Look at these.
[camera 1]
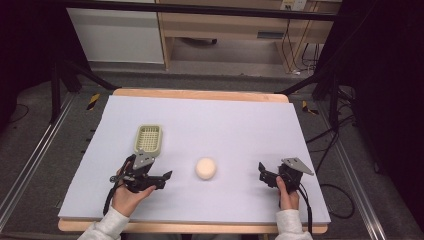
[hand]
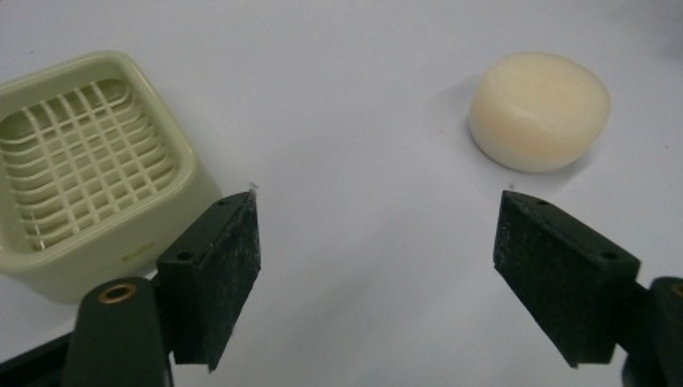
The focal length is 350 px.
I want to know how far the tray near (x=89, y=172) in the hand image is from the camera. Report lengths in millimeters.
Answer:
171 mm
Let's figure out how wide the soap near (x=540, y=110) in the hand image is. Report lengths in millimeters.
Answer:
61 mm
